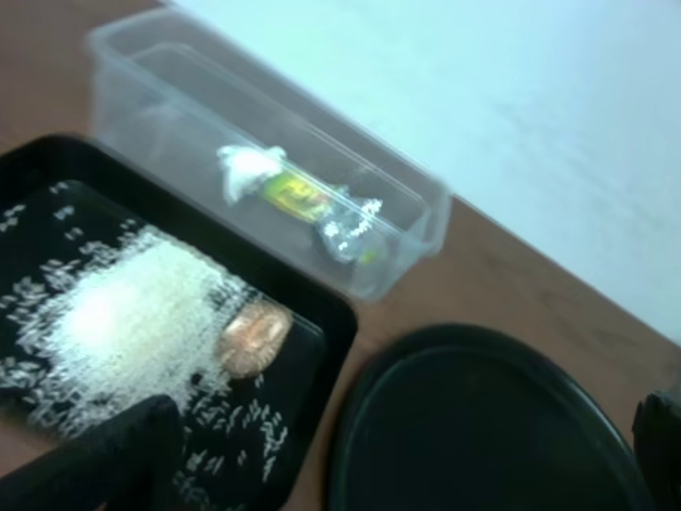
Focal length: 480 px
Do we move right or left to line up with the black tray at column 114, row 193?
Left, that's it.
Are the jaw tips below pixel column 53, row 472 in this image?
No.
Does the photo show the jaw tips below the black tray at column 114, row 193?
Yes.
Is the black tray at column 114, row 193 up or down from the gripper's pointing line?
It's down in the gripper's frame.
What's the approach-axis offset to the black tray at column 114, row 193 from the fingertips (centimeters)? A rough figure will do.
The black tray at column 114, row 193: 29 cm.
